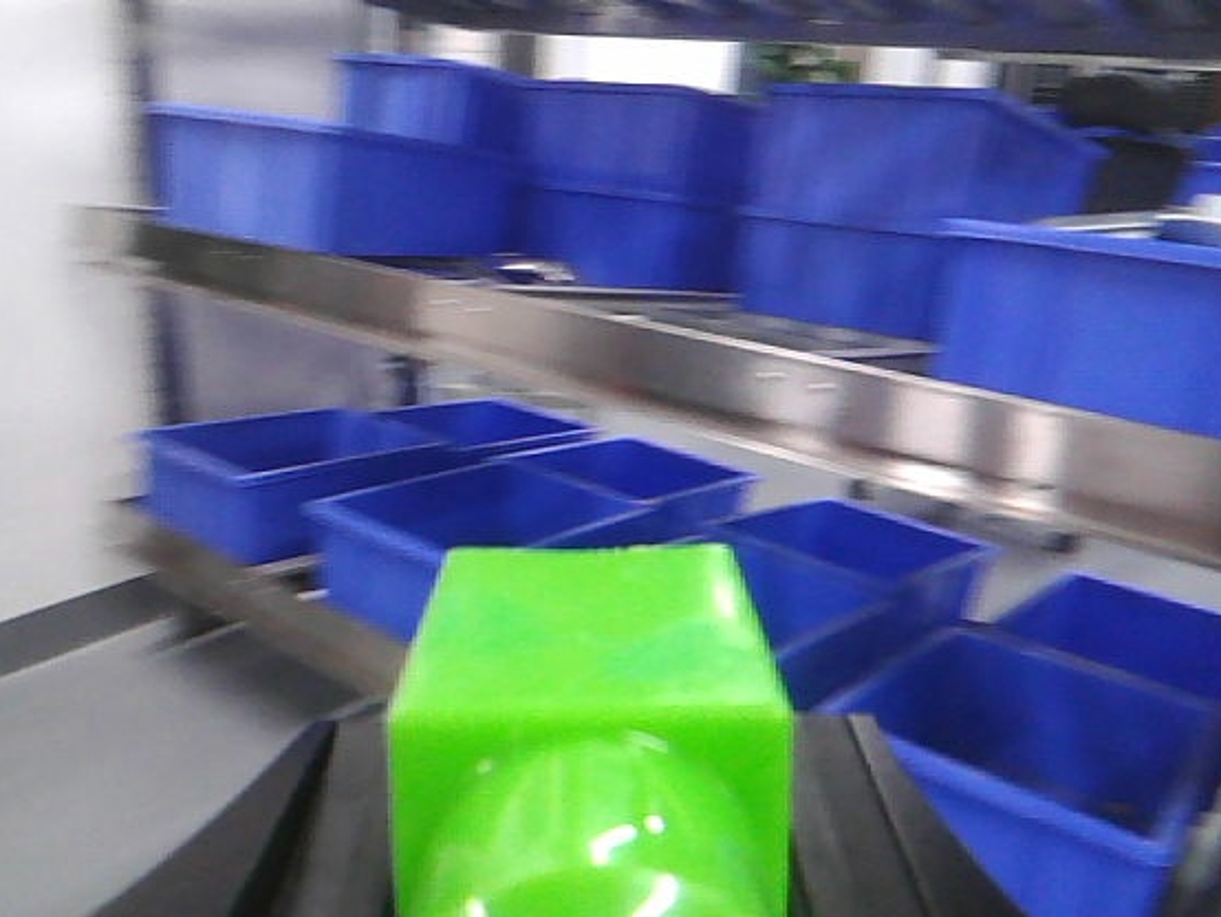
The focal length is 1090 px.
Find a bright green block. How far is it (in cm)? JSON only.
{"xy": [593, 721], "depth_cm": 8.8}
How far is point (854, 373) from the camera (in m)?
1.05
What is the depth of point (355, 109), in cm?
208.0
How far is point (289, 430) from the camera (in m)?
2.19
